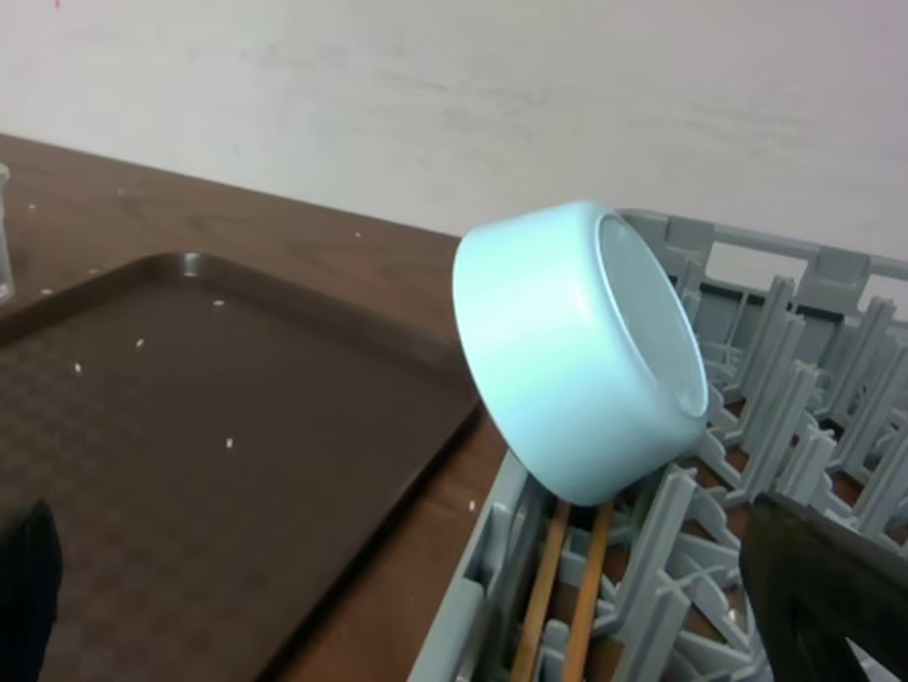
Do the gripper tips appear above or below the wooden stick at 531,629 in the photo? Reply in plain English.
In the photo, the gripper tips are above the wooden stick at 531,629.

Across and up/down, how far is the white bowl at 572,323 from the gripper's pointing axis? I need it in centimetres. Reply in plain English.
Go 5.2 centimeters right and 2.0 centimeters down.

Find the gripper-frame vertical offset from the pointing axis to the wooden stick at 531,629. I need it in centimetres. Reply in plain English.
The gripper should go 14.6 centimeters down.

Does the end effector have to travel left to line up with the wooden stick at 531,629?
No.

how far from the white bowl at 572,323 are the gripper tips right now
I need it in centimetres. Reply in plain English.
Close to 13.2 centimeters.

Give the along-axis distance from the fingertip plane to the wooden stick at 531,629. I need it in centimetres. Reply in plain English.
Close to 10.9 centimeters.

